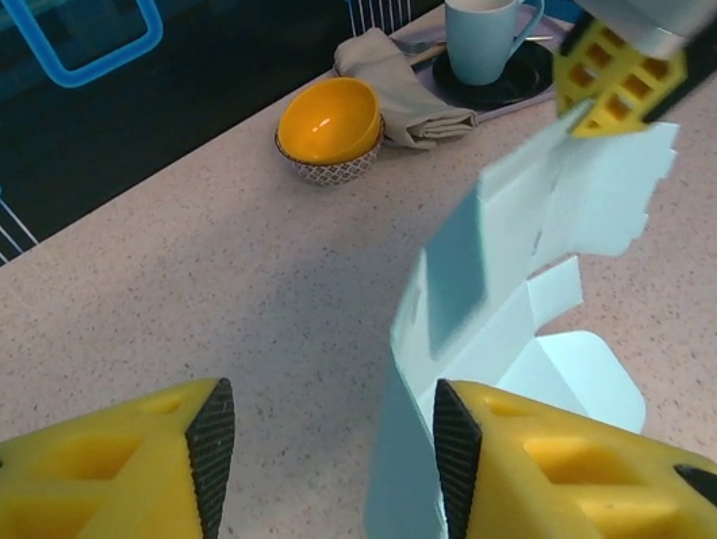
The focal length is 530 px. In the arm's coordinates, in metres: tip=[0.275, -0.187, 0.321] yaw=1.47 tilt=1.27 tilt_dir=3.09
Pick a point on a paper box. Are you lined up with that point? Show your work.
Paper box: pixel (591, 197)
Spot straight below the gripper: below the image
Error right in the image ≈ 0.134 m
Error up in the image ≈ 0.193 m
Image right, in the arm's axes = (cos(yaw), sin(yaw)) = (cos(1.47), sin(1.47)) = (0.101, 0.995)
Image up, in the arm's axes = (-sin(yaw), cos(yaw)) = (-0.995, 0.101)
Move = error right · image right + error up · image up = 0.134 · (0.101, 0.995) + 0.193 · (-0.995, 0.101) = (-0.179, 0.153) m
Target = tip + move = (0.275, -0.187) + (-0.179, 0.153) = (0.096, -0.034) m
Distance to move = √((-0.179)² + 0.153²) = 0.235 m
Lined up (within 0.02 m)? 0.235 ≥ 0.02, so no
